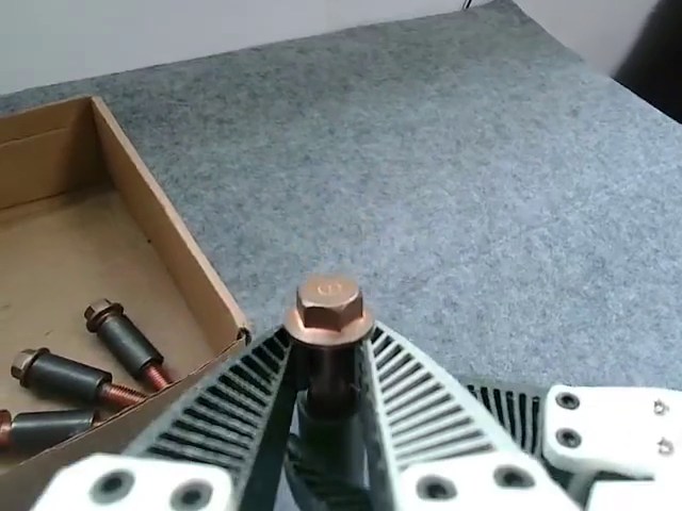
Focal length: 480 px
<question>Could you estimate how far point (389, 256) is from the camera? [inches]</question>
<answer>It's roughly 14.2 in from the lens.</answer>
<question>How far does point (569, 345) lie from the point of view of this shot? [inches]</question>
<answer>The depth is 13.1 in.</answer>
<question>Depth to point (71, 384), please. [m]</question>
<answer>Maybe 0.254 m.</answer>
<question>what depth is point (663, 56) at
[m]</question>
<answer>Looks like 1.091 m.</answer>
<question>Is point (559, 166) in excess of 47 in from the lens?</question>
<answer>No.</answer>
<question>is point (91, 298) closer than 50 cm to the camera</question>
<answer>Yes.</answer>
